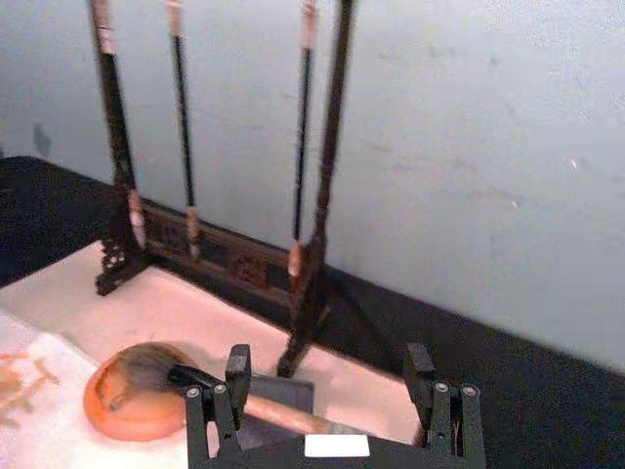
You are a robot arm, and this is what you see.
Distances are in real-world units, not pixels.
[INFO] pixel x=185, y=320 → pixel x=245, y=279 length: 9.3 cm.
[INFO] brush handle in frame: Yes.
[INFO] distance from pixel x=118, y=296 to pixel x=612, y=157: 53.9 cm.
